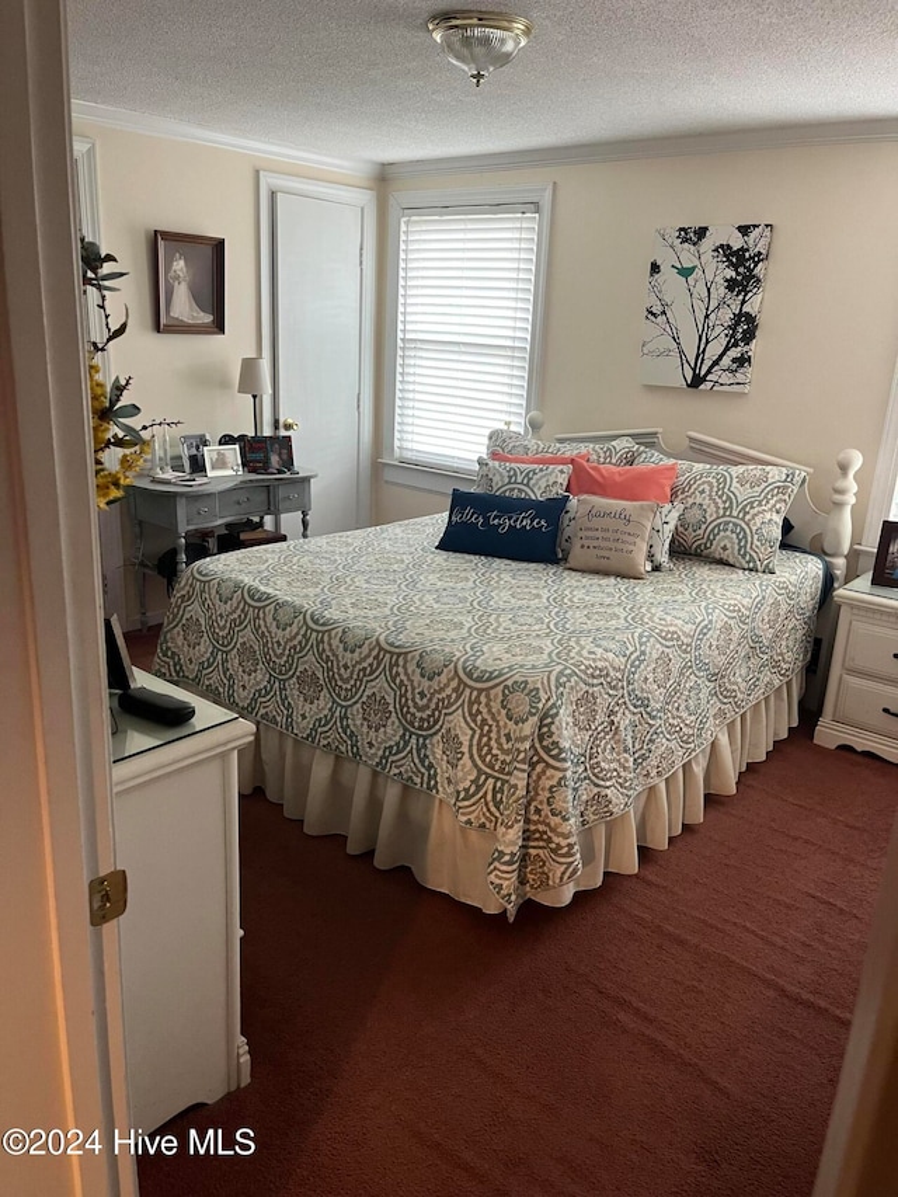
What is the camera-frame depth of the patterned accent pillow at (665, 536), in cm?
351.8
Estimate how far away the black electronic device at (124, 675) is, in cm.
167.6
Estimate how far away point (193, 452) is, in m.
4.53
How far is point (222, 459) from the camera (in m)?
4.57
